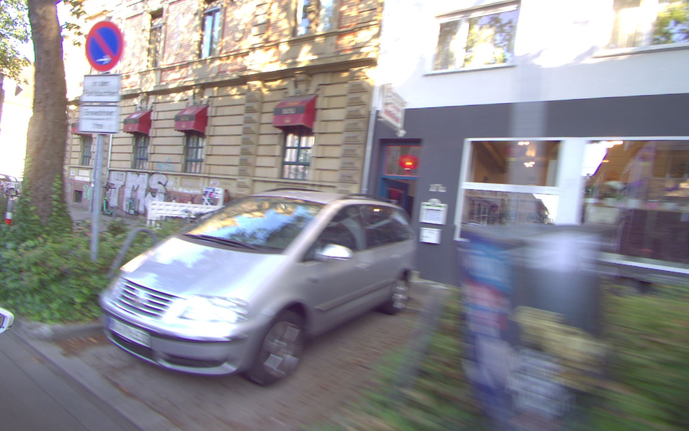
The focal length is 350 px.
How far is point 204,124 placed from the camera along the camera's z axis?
12263mm

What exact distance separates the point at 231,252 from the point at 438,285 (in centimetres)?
572

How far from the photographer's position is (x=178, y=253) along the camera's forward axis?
318 centimetres

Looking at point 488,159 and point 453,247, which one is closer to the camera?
point 453,247

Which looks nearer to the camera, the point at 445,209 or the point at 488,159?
the point at 445,209

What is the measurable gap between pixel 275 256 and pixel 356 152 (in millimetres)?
6274

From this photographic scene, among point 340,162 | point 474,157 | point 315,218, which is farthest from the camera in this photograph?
point 340,162

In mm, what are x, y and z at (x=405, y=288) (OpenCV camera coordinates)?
(943, 976, 5636)

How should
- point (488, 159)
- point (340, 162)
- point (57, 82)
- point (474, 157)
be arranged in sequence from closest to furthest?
point (57, 82) → point (474, 157) → point (340, 162) → point (488, 159)

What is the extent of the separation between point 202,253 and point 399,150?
852 centimetres

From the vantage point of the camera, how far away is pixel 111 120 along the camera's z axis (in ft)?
13.2

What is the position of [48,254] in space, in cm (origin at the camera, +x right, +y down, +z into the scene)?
(-350, 33, 416)

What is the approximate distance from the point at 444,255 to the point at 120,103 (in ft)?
21.2

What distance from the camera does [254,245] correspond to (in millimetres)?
3275

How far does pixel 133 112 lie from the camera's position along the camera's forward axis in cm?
1486

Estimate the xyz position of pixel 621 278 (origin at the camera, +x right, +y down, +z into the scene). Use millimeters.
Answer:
(1225, 230, 1576)

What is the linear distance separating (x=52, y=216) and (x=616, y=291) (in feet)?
21.3

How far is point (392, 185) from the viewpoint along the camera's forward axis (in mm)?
9361

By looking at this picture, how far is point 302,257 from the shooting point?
3217 mm

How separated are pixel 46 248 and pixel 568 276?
217 inches

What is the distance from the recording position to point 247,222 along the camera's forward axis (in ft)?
11.9

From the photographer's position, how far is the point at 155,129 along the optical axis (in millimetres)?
14037

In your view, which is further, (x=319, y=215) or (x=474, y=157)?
(x=474, y=157)
